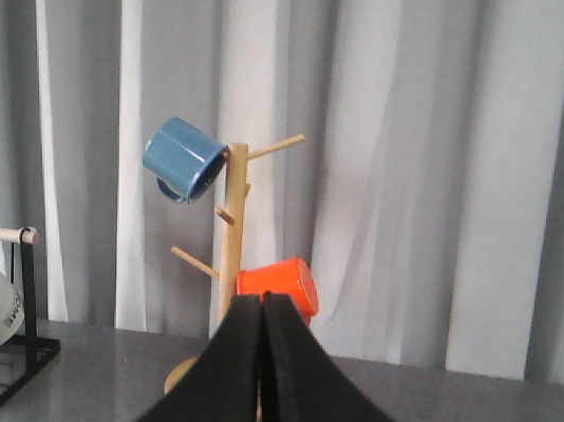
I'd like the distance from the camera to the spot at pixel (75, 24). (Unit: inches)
The depth is 26.0 in.
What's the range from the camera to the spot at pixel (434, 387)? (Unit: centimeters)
Depth: 64.7 cm.
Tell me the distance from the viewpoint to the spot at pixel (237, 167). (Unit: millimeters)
536 mm, roughly.
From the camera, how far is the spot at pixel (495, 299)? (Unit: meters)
0.647 m.
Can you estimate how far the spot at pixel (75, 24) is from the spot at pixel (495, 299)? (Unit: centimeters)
They're about 62.8 cm apart.
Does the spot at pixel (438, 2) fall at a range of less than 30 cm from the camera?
no
